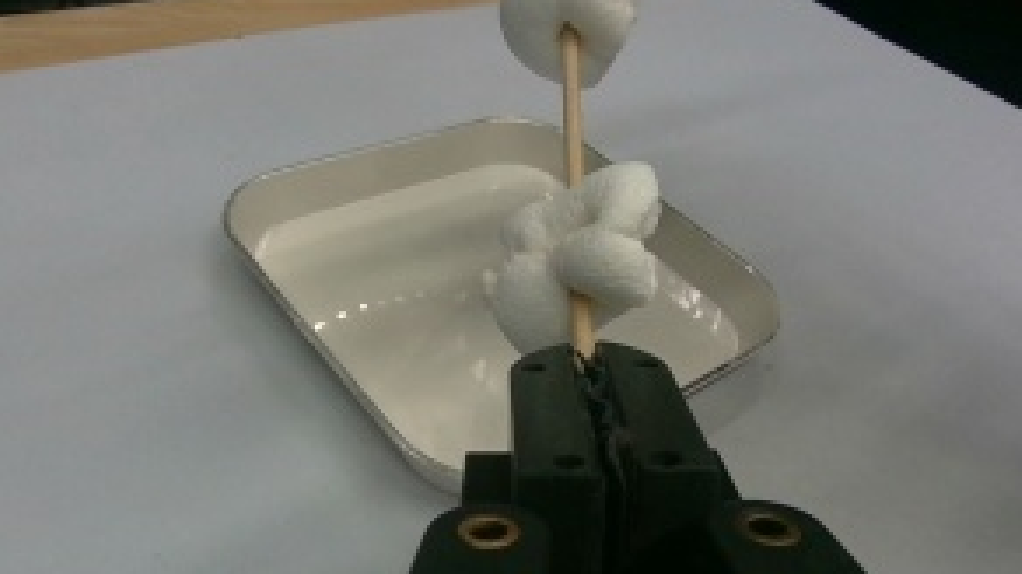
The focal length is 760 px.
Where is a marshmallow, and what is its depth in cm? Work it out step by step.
Pixel: (589, 5)
Edges: (502, 26), (631, 26)
Span in pixels = 631 - 502 = 129 px
Real span: about 2.9 cm
Depth = focal length * real span / span in pixels = 760 * 2.9 / 129 = 17.1 cm
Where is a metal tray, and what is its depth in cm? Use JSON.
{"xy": [365, 229], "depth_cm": 27.8}
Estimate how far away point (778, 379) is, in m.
0.264
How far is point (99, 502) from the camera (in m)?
0.190
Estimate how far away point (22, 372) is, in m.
0.213
